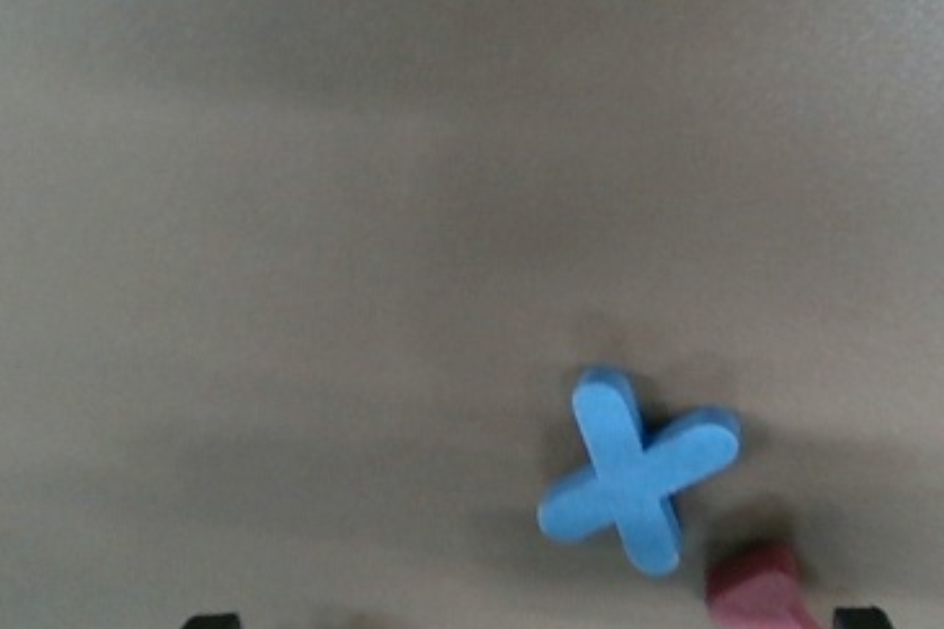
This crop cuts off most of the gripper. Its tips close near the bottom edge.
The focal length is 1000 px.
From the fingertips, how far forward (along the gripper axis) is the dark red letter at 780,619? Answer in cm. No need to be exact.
1
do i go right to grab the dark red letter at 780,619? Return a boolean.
true
